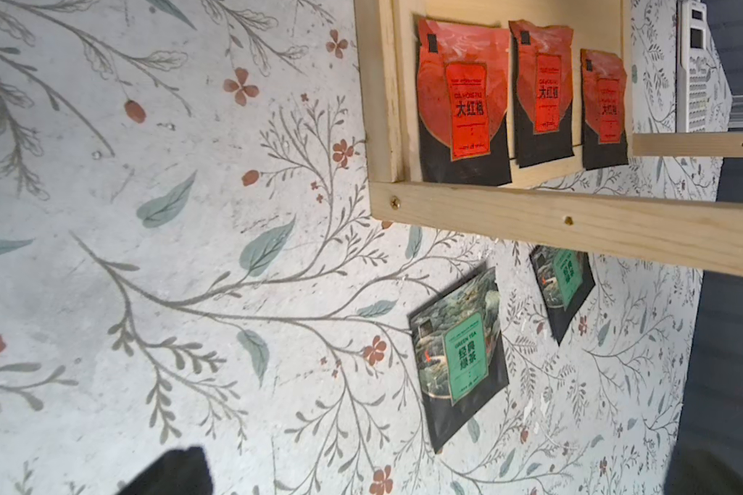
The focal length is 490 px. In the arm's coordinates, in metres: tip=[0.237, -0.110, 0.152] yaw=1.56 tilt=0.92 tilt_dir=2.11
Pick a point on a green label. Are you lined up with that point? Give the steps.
Green label: pixel (467, 369)
Going straight down, the gripper lands at: (163, 324)
Error right in the image: about 0.184 m
Error up in the image: about -0.067 m
Image right, in the arm's axes = (cos(yaw), sin(yaw)) = (cos(1.56), sin(1.56)) = (0.011, 1.000)
Image up, in the arm's axes = (-sin(yaw), cos(yaw)) = (-1.000, 0.011)
Move = error right * image right + error up * image up = 0.184 * (0.011, 1.000) + (-0.067) * (-1.000, 0.011) = (0.069, 0.183) m
Goal = tip + move = (0.237, -0.110) + (0.069, 0.183) = (0.306, 0.073) m
Distance to move = sqrt(0.069^2 + 0.183^2) = 0.196 m
Lined up (within 0.02 m)? 0.196 >= 0.02, so no
